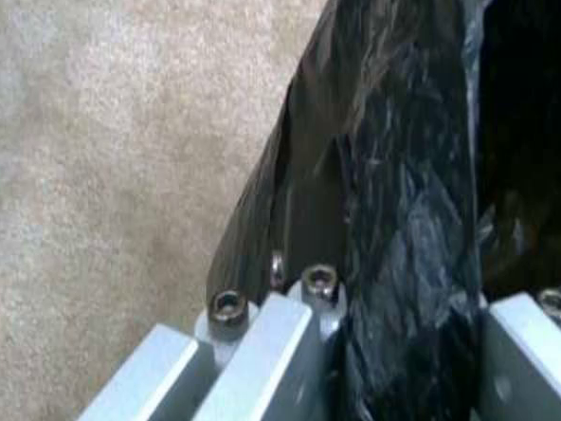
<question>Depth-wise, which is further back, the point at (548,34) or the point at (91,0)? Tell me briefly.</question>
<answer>The point at (91,0) sits farther back.</answer>
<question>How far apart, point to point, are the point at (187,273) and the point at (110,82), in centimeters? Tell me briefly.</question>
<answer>15.4 cm</answer>
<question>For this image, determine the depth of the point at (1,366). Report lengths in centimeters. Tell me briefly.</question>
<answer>The depth is 34.8 cm.</answer>
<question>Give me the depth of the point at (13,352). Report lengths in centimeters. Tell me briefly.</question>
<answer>It's about 35.3 cm away.</answer>
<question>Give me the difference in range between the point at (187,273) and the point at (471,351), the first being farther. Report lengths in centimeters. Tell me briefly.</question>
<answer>Just about 34.7 cm.</answer>
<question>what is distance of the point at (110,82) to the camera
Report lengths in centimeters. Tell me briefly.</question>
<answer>Somewhere near 44.5 cm.</answer>
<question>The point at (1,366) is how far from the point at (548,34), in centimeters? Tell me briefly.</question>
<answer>It's about 37.7 cm.</answer>
